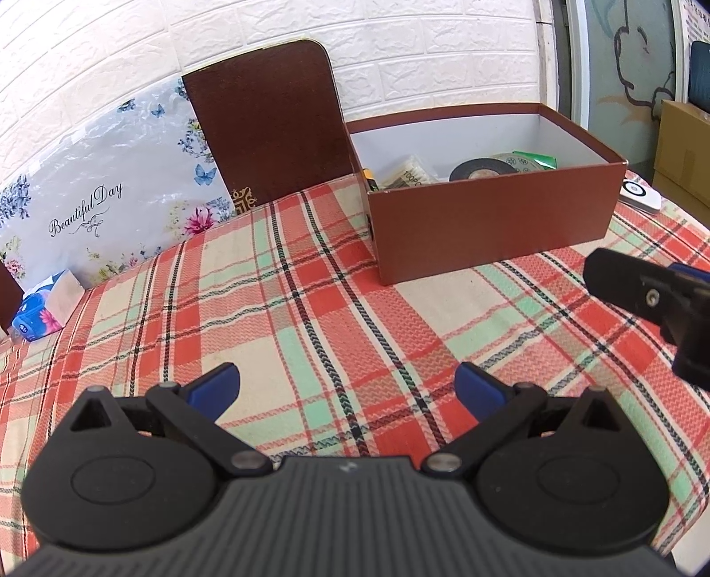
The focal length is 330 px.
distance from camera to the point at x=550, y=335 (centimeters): 23.1
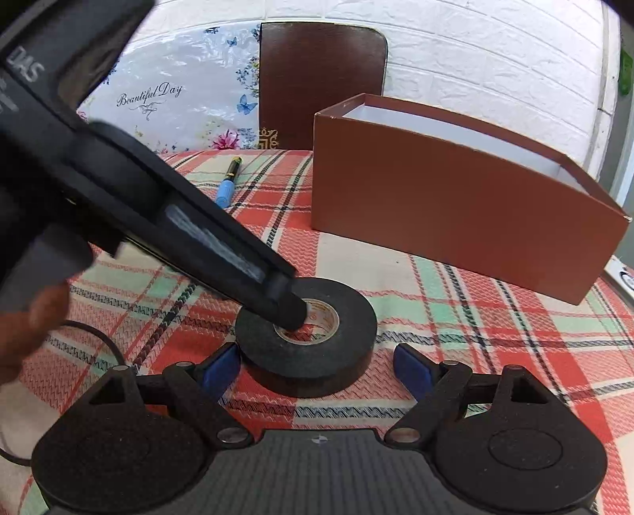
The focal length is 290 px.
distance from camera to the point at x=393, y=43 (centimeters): 36.4
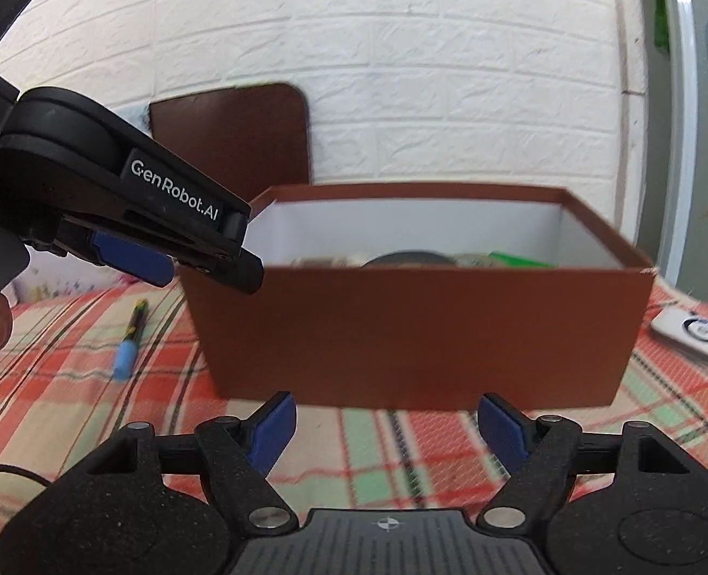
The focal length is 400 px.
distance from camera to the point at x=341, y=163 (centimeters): 50.6
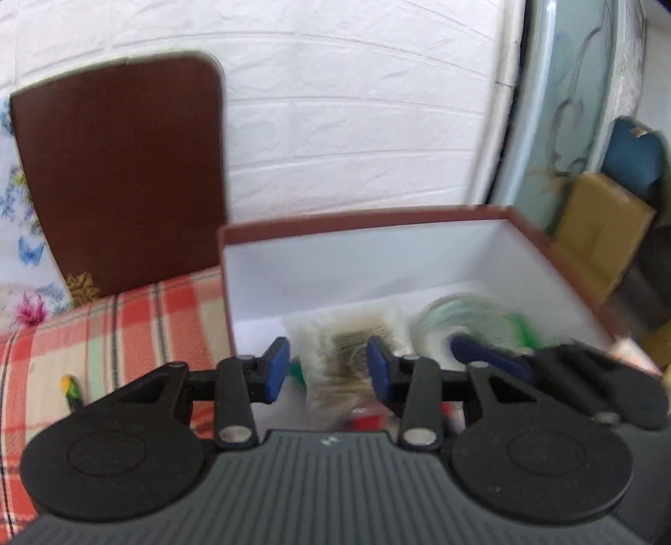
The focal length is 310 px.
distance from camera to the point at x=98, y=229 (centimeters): 24.6
